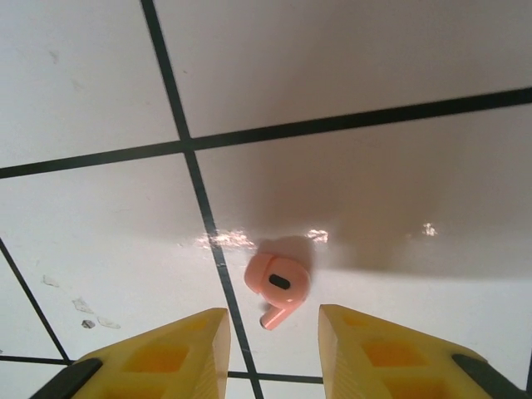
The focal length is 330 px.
> which way do i move the gripper sideways to get away from the tile located at (80, 76)?
right
> If the tile located at (80, 76) stays put, which way does the pink earbud located at (276, 278) go to reach it, right or left?
left
> On the screen, to get to the tile located at (80, 76), which vertical direction does the pink earbud located at (276, 278) need to take?
up
> gripper goes 30 millimetres forward, fingertips short of the pink earbud located at (276, 278)? True or false?
false
